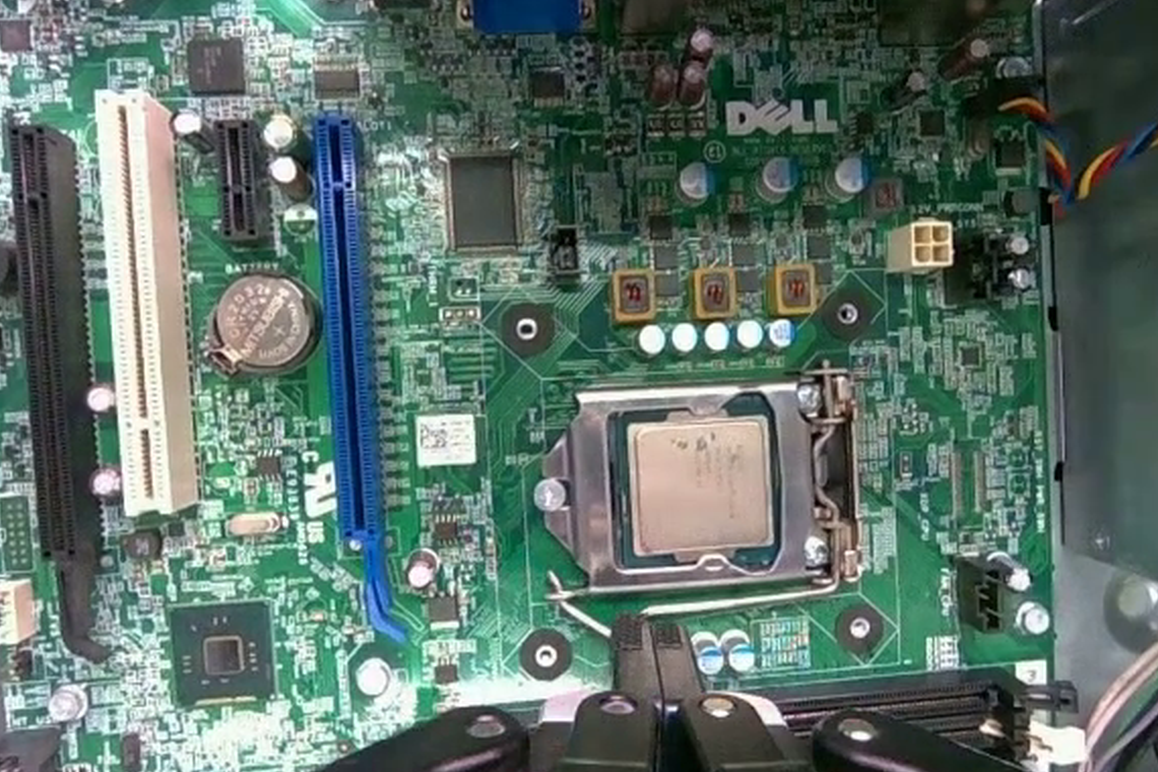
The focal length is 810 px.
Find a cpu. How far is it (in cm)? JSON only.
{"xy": [703, 480], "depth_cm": 18.4}
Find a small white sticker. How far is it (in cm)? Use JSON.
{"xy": [447, 435], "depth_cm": 18.3}
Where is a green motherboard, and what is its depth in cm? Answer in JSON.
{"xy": [575, 139], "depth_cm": 18.4}
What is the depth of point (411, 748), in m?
0.10
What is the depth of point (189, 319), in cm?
17.7
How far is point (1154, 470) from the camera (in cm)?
17.5
